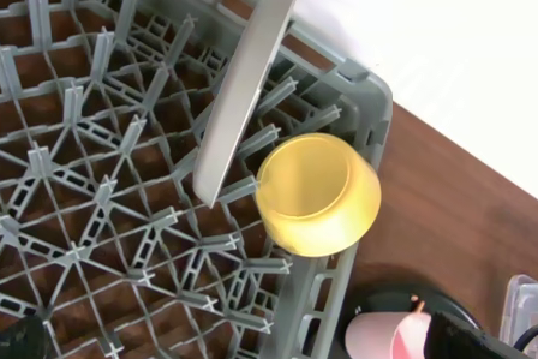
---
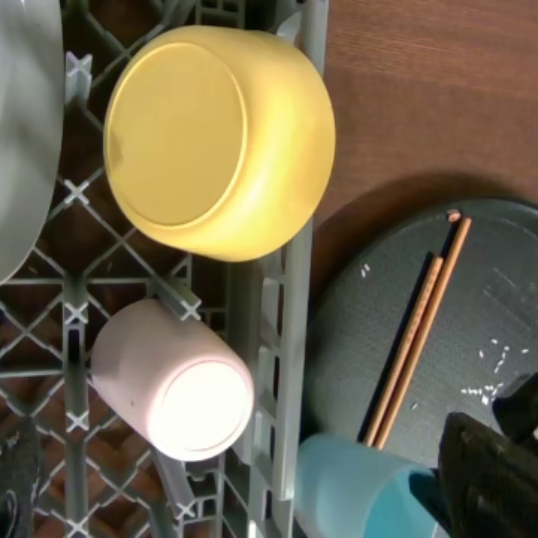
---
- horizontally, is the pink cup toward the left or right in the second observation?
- Left
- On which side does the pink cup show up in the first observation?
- Right
